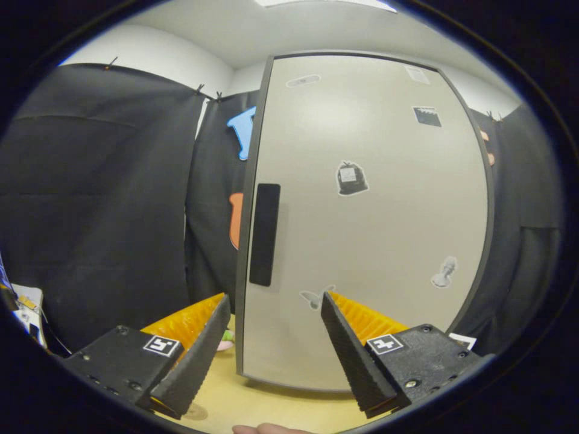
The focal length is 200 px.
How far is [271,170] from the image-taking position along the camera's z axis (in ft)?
0.857

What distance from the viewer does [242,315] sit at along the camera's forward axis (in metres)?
0.267

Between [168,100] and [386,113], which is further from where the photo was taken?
[168,100]

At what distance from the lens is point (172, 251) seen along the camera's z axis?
2.696 feet

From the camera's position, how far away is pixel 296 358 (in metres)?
0.240

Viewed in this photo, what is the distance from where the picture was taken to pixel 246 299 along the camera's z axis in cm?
26.5

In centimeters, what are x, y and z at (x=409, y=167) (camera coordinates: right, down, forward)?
(15.4, -7.1, 20.6)

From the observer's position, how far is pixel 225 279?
34.75 inches

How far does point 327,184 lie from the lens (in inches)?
9.38

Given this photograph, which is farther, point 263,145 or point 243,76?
point 243,76

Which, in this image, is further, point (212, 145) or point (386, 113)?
point (212, 145)

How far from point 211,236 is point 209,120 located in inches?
29.54

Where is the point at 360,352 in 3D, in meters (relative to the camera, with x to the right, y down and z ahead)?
(0.036, 0.071, 0.066)

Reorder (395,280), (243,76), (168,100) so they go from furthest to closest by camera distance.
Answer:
1. (243,76)
2. (168,100)
3. (395,280)

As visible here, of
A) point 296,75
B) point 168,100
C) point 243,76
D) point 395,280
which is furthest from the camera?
point 243,76

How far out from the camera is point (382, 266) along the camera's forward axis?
0.215 m

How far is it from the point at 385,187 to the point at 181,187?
92.3 centimetres

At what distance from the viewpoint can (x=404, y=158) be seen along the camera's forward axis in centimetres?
20.8

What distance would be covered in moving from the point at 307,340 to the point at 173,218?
864 millimetres

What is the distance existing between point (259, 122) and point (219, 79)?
113.1 centimetres

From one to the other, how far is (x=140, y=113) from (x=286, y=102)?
84.5cm

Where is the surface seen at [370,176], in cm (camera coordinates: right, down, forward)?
(10.1, -5.7, 22.2)

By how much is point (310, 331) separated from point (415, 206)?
0.239 metres
